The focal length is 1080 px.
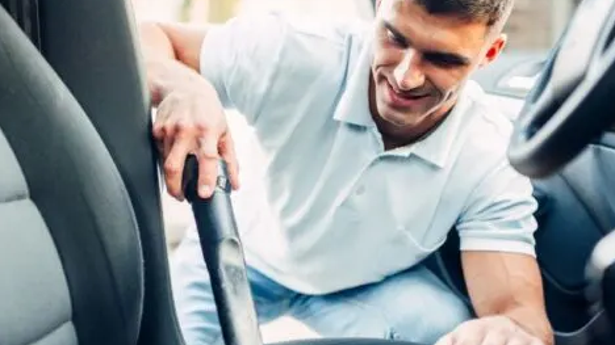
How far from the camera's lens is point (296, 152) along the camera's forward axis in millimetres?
1534

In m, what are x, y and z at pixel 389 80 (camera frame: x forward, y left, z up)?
(1.42, -0.11, 0.12)

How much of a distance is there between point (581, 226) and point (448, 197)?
0.30 m

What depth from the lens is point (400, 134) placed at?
1.51 meters

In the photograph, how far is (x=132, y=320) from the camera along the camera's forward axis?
105cm

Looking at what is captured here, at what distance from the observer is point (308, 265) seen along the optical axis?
4.94 feet

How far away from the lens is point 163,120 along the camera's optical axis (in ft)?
3.80

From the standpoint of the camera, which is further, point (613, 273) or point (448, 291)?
point (448, 291)

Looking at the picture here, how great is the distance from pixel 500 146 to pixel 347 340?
55 centimetres

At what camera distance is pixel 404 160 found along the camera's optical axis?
4.89 ft

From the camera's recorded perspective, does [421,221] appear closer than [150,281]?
No

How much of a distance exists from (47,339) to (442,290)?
73cm

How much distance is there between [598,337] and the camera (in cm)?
132

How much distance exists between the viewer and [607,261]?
0.76m

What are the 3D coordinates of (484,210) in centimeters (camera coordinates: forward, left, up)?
(147, -24, -5)

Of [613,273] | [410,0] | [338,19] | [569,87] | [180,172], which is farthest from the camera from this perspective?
[338,19]

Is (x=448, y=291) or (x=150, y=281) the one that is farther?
(x=448, y=291)

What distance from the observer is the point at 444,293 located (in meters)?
1.50

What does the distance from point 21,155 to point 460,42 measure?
648 millimetres

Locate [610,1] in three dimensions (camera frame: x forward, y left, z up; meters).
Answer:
(0.93, -0.26, 0.15)

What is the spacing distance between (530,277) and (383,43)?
0.36 metres

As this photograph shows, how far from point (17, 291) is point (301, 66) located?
74 centimetres

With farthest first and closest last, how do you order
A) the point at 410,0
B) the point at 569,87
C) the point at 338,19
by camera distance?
the point at 338,19, the point at 410,0, the point at 569,87
